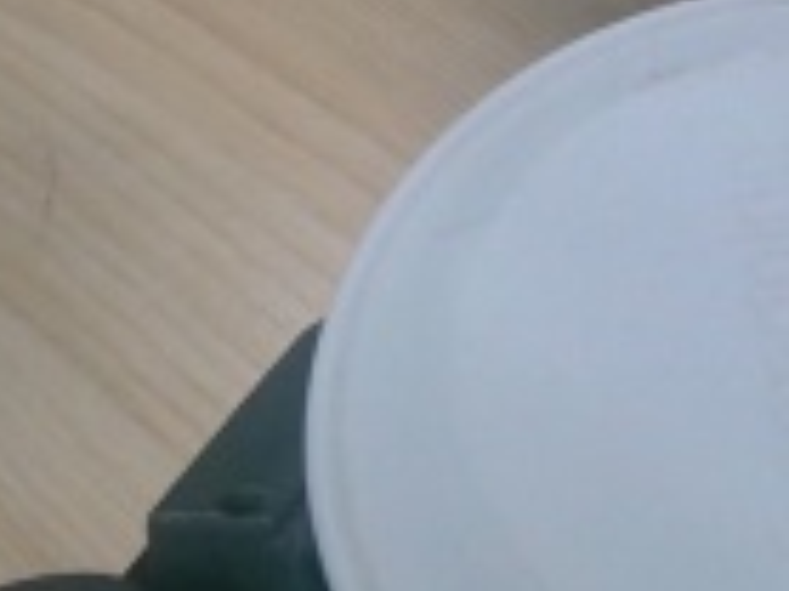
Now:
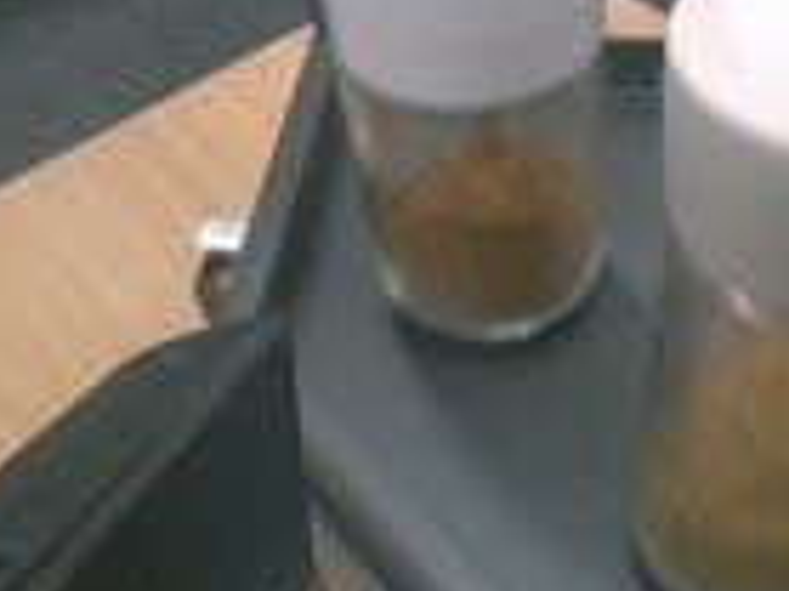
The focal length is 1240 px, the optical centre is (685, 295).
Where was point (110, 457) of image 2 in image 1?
on the gripper
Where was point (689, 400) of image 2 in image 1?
out of view
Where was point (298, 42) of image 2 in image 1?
out of view
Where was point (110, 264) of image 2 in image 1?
out of view
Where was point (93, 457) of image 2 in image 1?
on the gripper
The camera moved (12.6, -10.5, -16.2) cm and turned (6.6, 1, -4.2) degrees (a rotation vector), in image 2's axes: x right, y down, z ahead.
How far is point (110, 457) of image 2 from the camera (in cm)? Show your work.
In image 1: it moves with the camera, so can't triangulate
Depth by eye ≈ 7.5 cm
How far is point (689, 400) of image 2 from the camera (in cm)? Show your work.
In image 1: out of view, so can't triangulate
Depth by eye ≈ 25.8 cm
